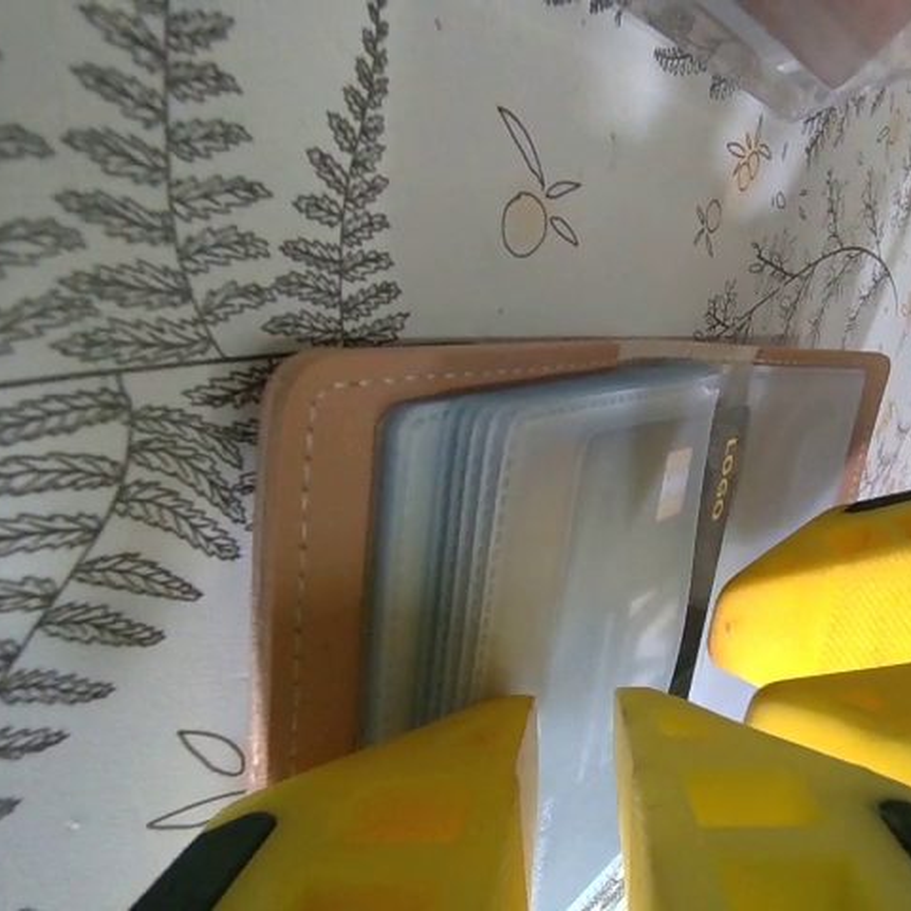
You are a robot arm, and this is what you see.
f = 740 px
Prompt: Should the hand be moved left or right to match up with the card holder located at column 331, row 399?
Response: left

